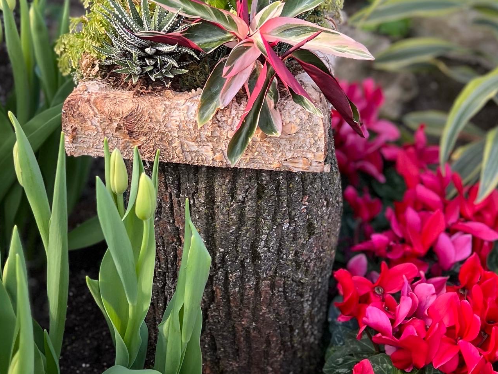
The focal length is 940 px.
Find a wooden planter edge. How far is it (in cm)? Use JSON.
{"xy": [183, 130], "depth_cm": 91.4}
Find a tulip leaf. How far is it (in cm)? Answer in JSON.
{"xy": [59, 254], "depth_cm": 85.4}
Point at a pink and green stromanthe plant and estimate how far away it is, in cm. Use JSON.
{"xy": [263, 54], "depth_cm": 87.3}
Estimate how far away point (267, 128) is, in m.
0.881
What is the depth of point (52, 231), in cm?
84.3
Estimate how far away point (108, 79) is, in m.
0.954
